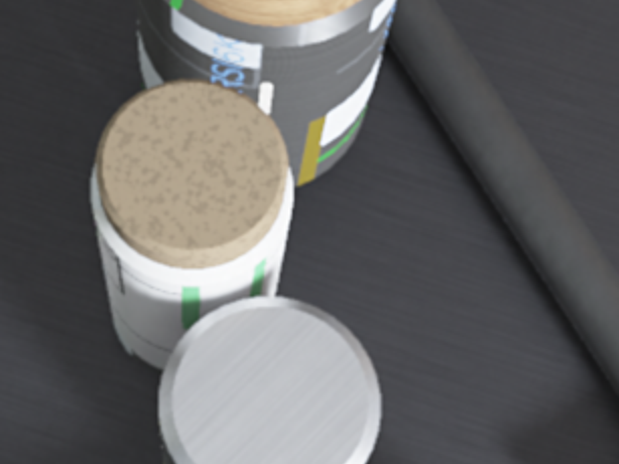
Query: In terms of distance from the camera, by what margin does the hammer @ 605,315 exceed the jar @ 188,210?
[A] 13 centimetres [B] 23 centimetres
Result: A
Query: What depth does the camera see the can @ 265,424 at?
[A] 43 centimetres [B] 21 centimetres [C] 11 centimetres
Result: A
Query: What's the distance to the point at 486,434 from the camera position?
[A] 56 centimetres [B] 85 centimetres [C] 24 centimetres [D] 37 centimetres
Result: A
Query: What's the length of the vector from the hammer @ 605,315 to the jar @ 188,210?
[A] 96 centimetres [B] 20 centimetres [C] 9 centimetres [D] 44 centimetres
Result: B
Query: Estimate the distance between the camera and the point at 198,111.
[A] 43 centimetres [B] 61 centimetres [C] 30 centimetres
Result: A
